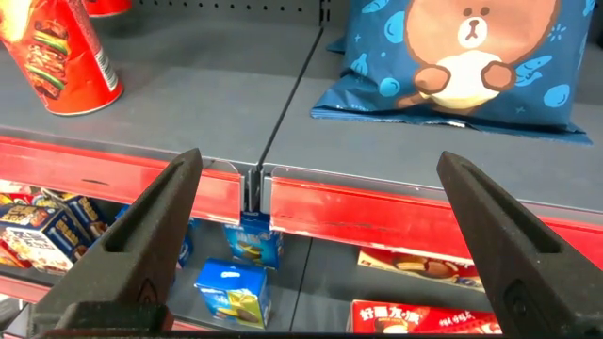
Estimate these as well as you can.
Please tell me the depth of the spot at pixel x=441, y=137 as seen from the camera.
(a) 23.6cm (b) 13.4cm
a
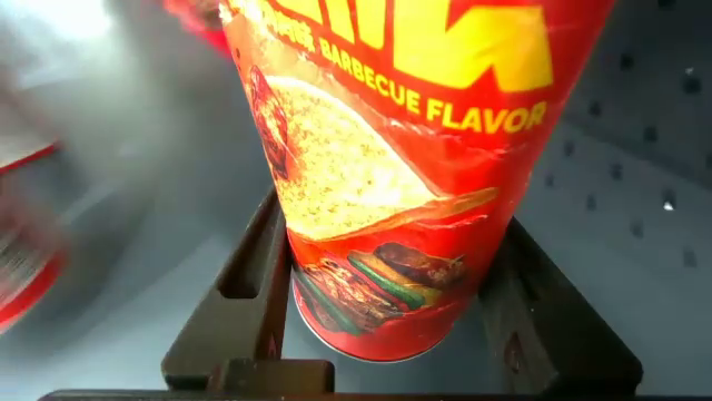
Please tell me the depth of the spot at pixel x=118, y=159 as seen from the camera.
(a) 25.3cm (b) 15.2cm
a
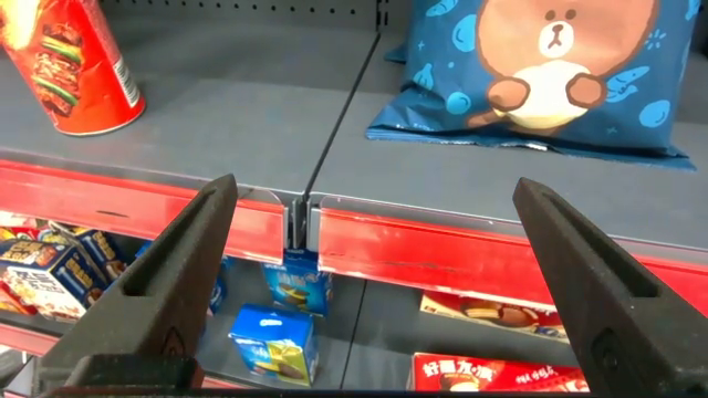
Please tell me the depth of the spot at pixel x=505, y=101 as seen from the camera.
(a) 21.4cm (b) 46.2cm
a
